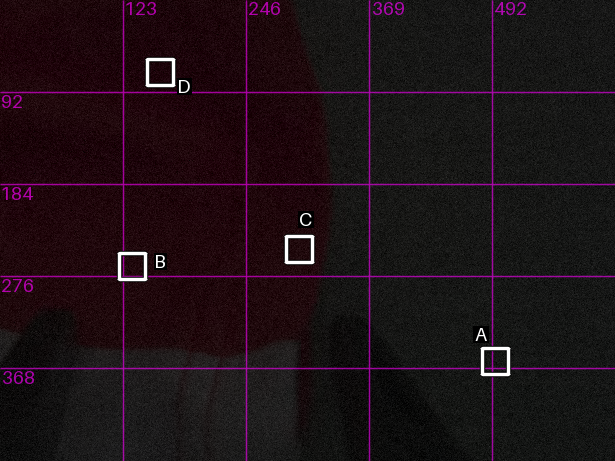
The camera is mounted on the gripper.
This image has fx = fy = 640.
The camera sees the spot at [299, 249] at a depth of 11.1 cm.
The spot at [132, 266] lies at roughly 11.0 cm from the camera.
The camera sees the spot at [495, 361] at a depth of 11.5 cm.
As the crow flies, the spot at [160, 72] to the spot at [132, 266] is 3.5 cm.
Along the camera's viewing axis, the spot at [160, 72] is 11.5 cm out.
